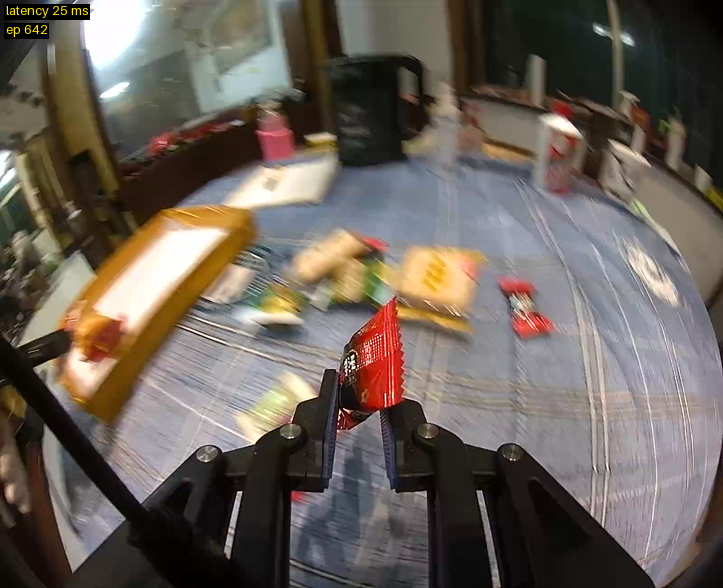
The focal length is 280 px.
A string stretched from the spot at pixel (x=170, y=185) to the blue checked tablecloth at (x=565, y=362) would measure 61.3 inches.
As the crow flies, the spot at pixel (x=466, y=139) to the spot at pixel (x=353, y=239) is 14.3 inches.
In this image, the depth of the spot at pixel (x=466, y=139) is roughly 16.9 inches.
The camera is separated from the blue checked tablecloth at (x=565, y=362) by 7.2 inches.
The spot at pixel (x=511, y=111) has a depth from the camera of 41.0 inches.
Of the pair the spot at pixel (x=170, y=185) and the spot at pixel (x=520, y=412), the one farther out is the spot at pixel (x=170, y=185).
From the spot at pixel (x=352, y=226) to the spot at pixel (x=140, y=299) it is 12.0 inches.
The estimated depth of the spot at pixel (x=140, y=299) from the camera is 11.4 inches.
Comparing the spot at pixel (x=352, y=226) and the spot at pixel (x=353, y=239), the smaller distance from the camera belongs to the spot at pixel (x=353, y=239).
